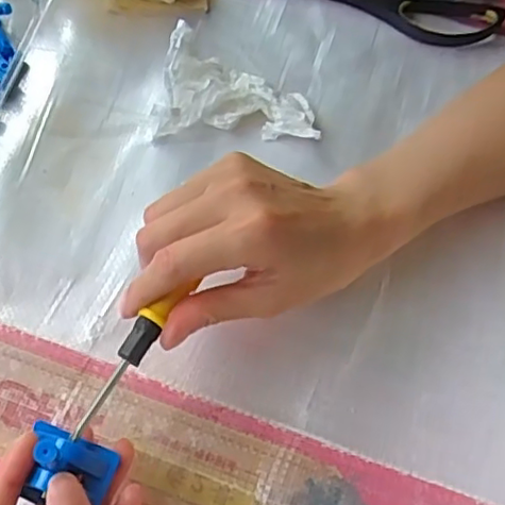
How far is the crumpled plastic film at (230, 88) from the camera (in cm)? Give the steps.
Endpoints: (152, 132), (320, 131)
Real size ≈ 10.5 cm
Apparent size = √((320 - 152)² + (132 - 131)²) = 168 px
Focal length ≈ 650 px
Distance = focal length × real size / apparent size = 650 × 10.5 / 168 = 40.6 cm
